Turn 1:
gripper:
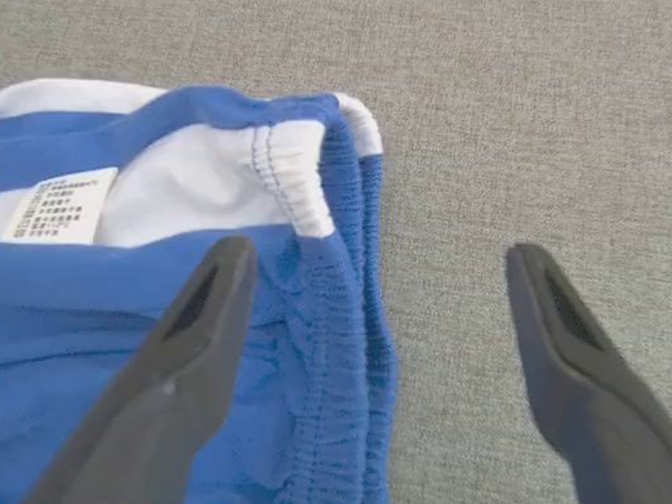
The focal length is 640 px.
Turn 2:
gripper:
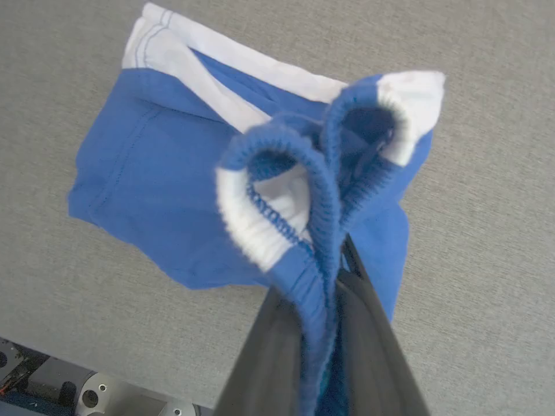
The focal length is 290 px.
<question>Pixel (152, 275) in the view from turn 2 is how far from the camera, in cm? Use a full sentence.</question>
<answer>The distance between the lens and pixel (152, 275) in the view from turn 2 is 21.1 centimeters.</answer>
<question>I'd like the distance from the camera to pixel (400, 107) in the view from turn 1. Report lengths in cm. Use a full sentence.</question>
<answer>Pixel (400, 107) in the view from turn 1 appears at a camera distance of 20.1 centimeters.</answer>
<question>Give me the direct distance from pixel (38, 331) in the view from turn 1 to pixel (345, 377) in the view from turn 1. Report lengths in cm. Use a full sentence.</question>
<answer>The actual distance between pixel (38, 331) in the view from turn 1 and pixel (345, 377) in the view from turn 1 is close to 8.7 centimeters.</answer>
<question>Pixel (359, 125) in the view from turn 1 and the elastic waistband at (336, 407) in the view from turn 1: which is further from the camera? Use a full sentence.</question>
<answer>In terms of distance to the camera, between pixel (359, 125) in the view from turn 1 and the elastic waistband at (336, 407) in the view from turn 1 the larger belongs to pixel (359, 125) in the view from turn 1.</answer>
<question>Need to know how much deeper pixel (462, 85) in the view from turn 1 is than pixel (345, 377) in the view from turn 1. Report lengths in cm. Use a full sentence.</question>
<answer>The range offset of pixel (462, 85) in the view from turn 1 beyond pixel (345, 377) in the view from turn 1 is 5.4 centimeters.</answer>
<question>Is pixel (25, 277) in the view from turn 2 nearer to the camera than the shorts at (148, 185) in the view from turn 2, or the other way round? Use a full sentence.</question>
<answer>Out of the shorts at (148, 185) in the view from turn 2 and pixel (25, 277) in the view from turn 2, closest to the camera is the shorts at (148, 185) in the view from turn 2.</answer>
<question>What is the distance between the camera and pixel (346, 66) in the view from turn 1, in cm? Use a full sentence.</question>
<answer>The camera is separated from pixel (346, 66) in the view from turn 1 by 20.9 centimeters.</answer>
